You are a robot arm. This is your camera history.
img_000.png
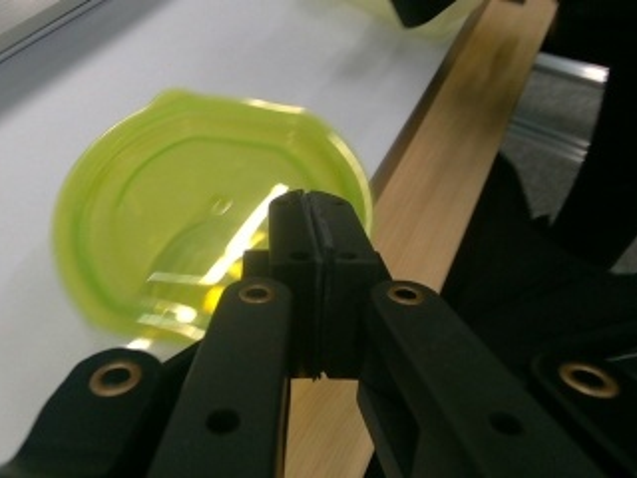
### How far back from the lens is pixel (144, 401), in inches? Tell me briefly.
Depth: 2 in.

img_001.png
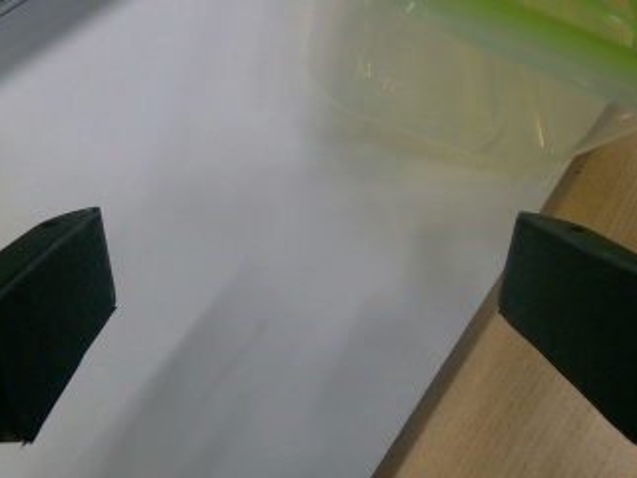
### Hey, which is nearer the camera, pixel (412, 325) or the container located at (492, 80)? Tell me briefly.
Should be pixel (412, 325).

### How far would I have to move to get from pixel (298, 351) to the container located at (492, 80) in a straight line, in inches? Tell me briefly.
About 5 in.

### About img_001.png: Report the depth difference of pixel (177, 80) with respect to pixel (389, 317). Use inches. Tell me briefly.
It's 2 in farther away.

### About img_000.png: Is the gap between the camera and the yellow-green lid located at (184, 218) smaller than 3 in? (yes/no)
No

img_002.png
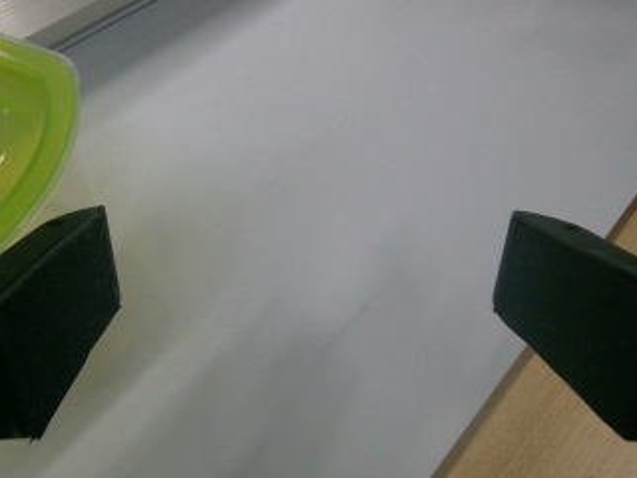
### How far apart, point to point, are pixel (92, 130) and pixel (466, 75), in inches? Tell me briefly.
Looks like 7 in.

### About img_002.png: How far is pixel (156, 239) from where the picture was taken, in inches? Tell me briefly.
Close to 6 in.

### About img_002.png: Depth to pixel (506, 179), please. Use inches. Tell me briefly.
The camera is 7 in from pixel (506, 179).

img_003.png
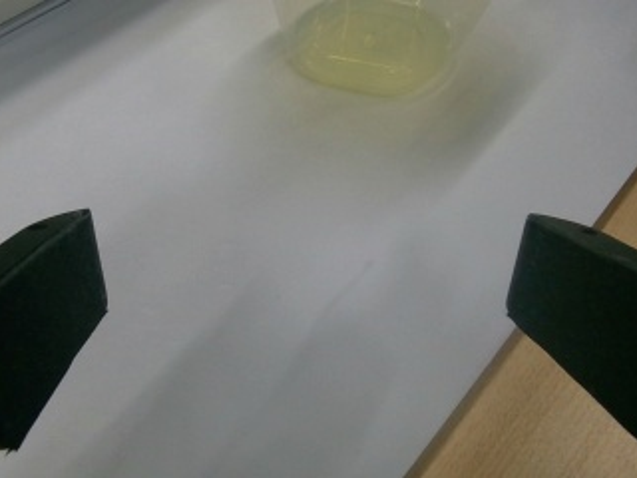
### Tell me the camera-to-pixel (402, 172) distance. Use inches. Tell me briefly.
Approximately 6 in.

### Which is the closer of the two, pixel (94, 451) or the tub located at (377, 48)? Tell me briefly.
Going with pixel (94, 451).

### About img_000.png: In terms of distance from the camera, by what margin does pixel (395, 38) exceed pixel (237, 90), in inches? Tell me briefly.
Pixel (395, 38) sits 2 in further back.

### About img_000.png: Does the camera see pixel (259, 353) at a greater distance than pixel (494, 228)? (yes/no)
No

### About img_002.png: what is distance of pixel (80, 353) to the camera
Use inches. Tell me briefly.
Looks like 3 in.

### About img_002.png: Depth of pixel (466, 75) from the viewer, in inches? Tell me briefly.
Around 8 in.

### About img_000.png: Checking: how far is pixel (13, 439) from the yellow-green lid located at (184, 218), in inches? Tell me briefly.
Looks like 4 in.

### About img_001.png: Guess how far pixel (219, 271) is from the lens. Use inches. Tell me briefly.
I'd say 5 in.

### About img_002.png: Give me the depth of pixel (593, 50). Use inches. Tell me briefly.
I'd say 9 in.

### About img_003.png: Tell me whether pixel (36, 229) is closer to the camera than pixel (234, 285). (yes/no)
Yes

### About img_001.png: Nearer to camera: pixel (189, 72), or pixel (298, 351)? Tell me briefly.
Pixel (298, 351).

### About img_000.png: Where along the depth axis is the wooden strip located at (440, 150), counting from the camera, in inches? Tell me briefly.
Maybe 11 in.

